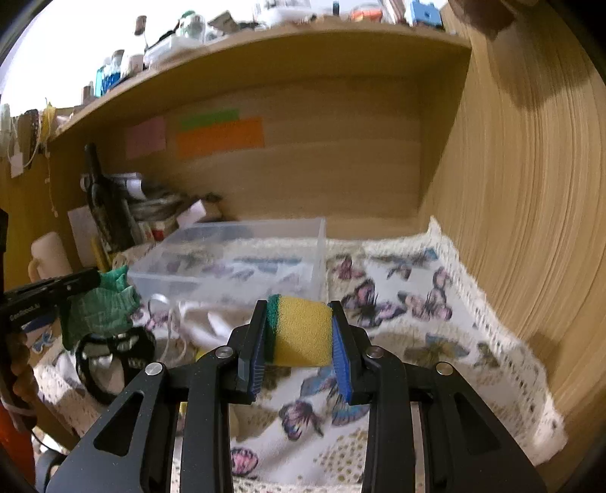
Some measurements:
**The surface at (355, 266) or the butterfly cloth @ (398, 303), farther from camera? Tell me briefly.**
It's the surface at (355, 266).

**how far is the surface at (285, 65) from the butterfly cloth @ (398, 303) in real life
Answer in centimetres. Tell me briefly.**
Somewhere around 37.7 centimetres.

**Depth-wise, which is further back, the surface at (285, 65) or the surface at (312, 417)? Tell me briefly.**
The surface at (285, 65), I'd say.

**What is the direct line distance between the surface at (355, 266) and the surface at (397, 325)? Answer in centimetres. Tell me briefly.**
approx 12.7 centimetres

**Camera-wise, the surface at (372, 106) or the surface at (310, 63), which is closer? Tell me briefly.**
The surface at (310, 63) is the nearer one.

**From the camera, how far is the surface at (496, 211)? Answer in centimetres. Tell me briefly.**
18.8 centimetres, roughly.

**How far is the surface at (310, 63) away from the surface at (312, 417)? Answer in centimetres. Tell me briefly.**
43.4 centimetres

**Is the surface at (397, 325) less than 50 centimetres out from the lens? Return a boolean.**
true

